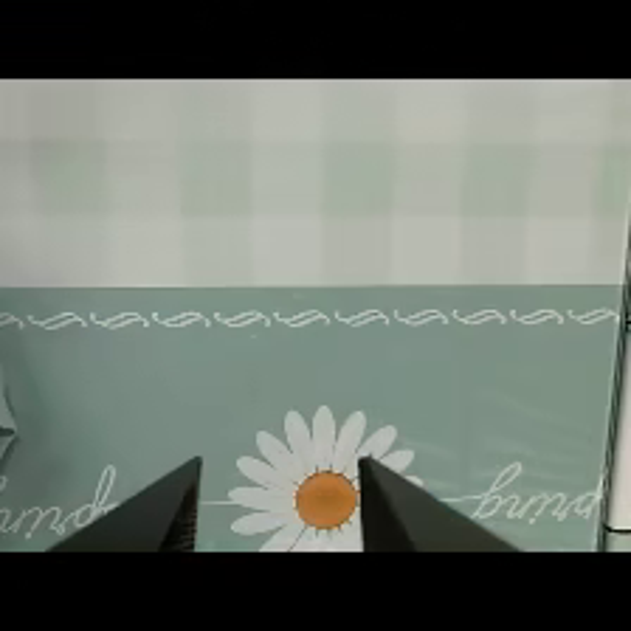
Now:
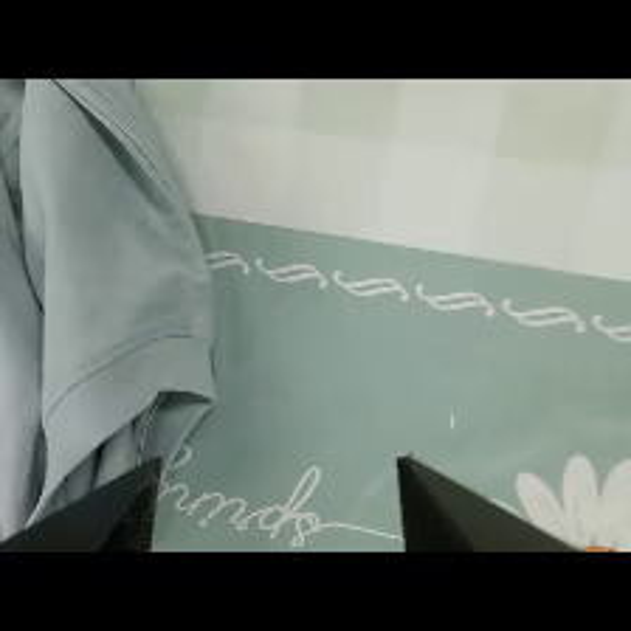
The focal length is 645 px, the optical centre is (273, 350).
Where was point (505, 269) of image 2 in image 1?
[210, 291]
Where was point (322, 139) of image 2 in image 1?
[59, 219]
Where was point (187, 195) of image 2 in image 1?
out of view
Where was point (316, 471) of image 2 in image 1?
[111, 468]
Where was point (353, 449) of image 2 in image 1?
[135, 444]
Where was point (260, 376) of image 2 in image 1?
[50, 405]
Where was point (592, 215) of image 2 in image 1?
[256, 246]
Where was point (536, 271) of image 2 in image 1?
[230, 289]
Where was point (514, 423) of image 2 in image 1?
[243, 398]
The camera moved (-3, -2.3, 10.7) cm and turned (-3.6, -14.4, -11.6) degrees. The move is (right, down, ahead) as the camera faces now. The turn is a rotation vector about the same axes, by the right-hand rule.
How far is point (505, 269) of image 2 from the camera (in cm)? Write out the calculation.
Same point in image 1: (210, 291)
Lens distortion: small
With the camera's turn undone = (210, 291) rotated by (3.6, 14.4, 11.6) degrees = (390, 254)
Parallax in x = 390 - 505 = -115 px
Pixels from centre = 390 - 273 = 117 px
Depth = (focal length · move right - pixels from centre · move ahead) / parallax = (645 · (-3) - 117 · 10.7) / (-115) = (-1935 - 1251.9) / (-115) = -3186.9 / (-115) = 27.7 cm
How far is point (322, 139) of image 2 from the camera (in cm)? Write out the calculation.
Same point in image 1: (59, 219)
Lens distortion: small
With the camera's turn undone = (59, 219) rotated by (3.6, 14.4, 11.6) degrees = (259, 160)
Parallax in x = 259 - 322 = -63 px
Pixels from centre = 259 - 273 = -14 px
Depth = (focal length · move right - pixels from centre · move ahead) / parallax = (645 · (-3) - (-14) · 10.7) / (-63) = (-1935 - (-149.8)) / (-63) = -1785.2 / (-63) = 28.3 cm
